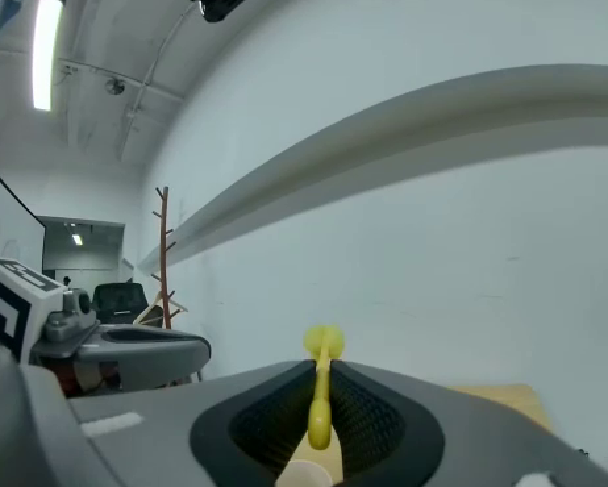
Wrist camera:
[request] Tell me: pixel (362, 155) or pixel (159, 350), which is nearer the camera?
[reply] pixel (159, 350)
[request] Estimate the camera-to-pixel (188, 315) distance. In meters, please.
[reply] 1.392 m
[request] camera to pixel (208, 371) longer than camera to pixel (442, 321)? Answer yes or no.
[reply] yes
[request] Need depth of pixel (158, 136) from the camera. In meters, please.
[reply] 2.261 m
